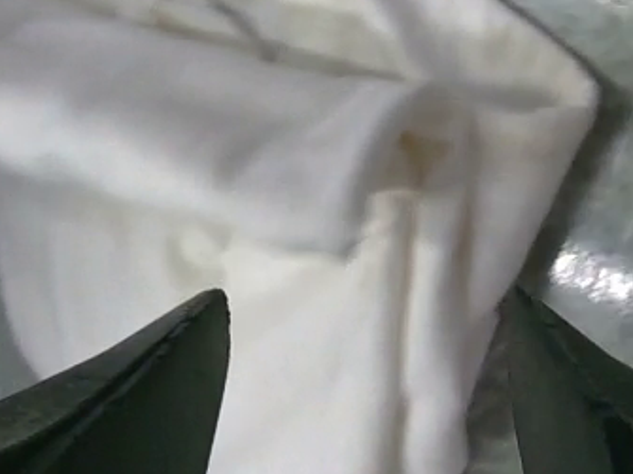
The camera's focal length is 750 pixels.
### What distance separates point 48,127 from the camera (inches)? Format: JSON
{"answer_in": 8.5}

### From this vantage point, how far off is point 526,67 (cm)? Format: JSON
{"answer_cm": 20.6}

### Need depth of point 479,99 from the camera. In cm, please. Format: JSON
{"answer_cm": 19.8}

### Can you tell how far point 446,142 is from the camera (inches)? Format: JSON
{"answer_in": 7.4}

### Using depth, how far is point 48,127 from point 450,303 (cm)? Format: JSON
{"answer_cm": 12.3}

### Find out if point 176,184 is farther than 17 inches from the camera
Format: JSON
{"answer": false}

